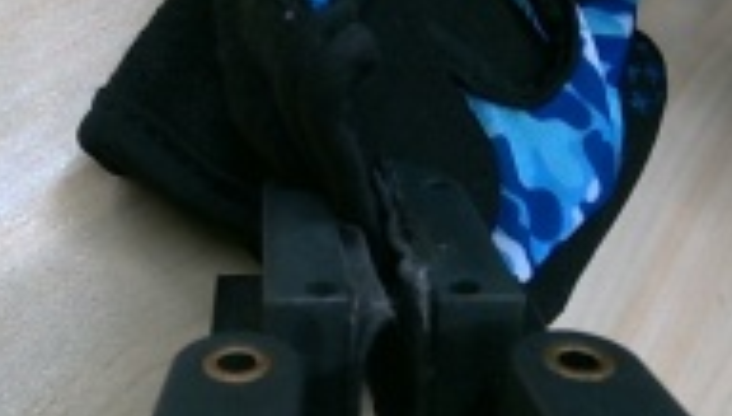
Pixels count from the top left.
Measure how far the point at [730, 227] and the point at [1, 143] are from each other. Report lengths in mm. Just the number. 143
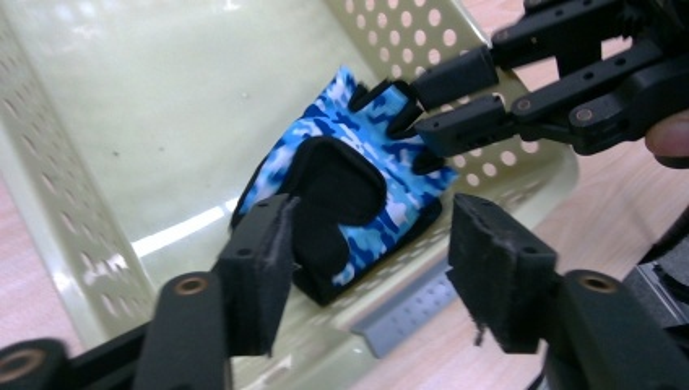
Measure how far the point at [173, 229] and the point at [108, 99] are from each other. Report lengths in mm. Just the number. 84
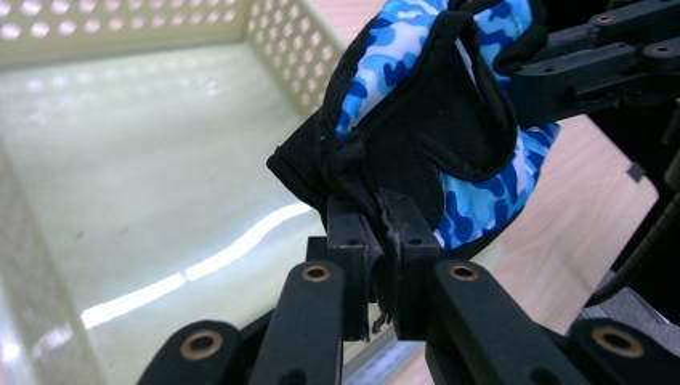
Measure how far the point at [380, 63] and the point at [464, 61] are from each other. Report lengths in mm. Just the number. 35
